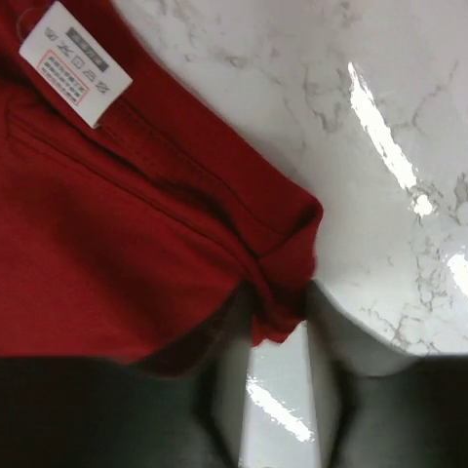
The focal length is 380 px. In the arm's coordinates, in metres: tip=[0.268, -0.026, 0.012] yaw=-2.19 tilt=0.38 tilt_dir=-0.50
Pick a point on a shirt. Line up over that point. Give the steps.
Shirt: at (281, 268)
Going straight down, the gripper lands at: (277, 288)
Error right in the picture: about 0.001 m
Error up in the picture: about 0.011 m
Picture right, in the arm's axes = (cos(yaw), sin(yaw)) = (cos(-2.19), sin(-2.19)) = (-0.580, -0.814)
Picture up, in the arm's axes = (-sin(yaw), cos(yaw)) = (0.814, -0.580)
Move = error right * picture right + error up * picture up = 0.001 * (-0.580, -0.814) + 0.011 * (0.814, -0.580) = (0.008, -0.007) m
Goal = tip + move = (0.268, -0.026) + (0.008, -0.007) = (0.276, -0.033) m
Length of the move = sqrt(0.008^2 + (-0.007)^2) = 0.011 m
Lined up before the move (within 0.02 m)? 0.011 < 0.02, so yes
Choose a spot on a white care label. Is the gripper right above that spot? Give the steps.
White care label: at (75, 63)
Going straight down, the gripper lands at: (277, 288)
Error right in the picture: about -0.058 m
Error up in the picture: about 0.080 m
Picture right, in the arm's axes = (cos(yaw), sin(yaw)) = (cos(-2.19), sin(-2.19)) = (-0.580, -0.814)
Picture up, in the arm's axes = (-sin(yaw), cos(yaw)) = (0.814, -0.580)
Move = error right * picture right + error up * picture up = -0.058 * (-0.580, -0.814) + 0.080 * (0.814, -0.580) = (0.099, 0.001) m
Goal = tip + move = (0.268, -0.026) + (0.099, 0.001) = (0.367, -0.025) m
Length of the move = sqrt(0.099^2 + 0.001^2) = 0.099 m
Lined up (within 0.02 m)? 0.099 >= 0.02, so no
